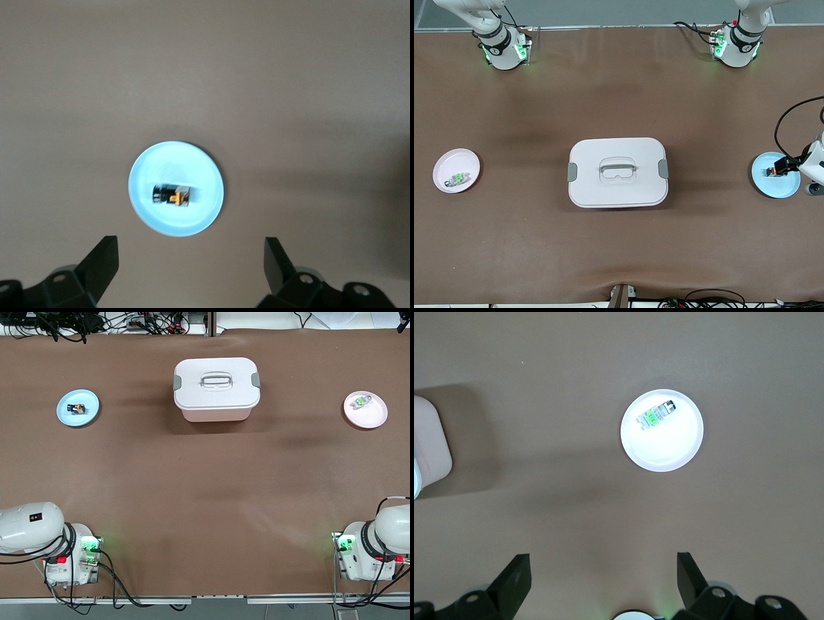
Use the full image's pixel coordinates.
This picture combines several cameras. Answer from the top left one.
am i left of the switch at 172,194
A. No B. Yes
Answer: A. No
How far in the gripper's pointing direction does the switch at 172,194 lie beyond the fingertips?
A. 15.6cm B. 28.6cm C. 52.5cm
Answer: B. 28.6cm
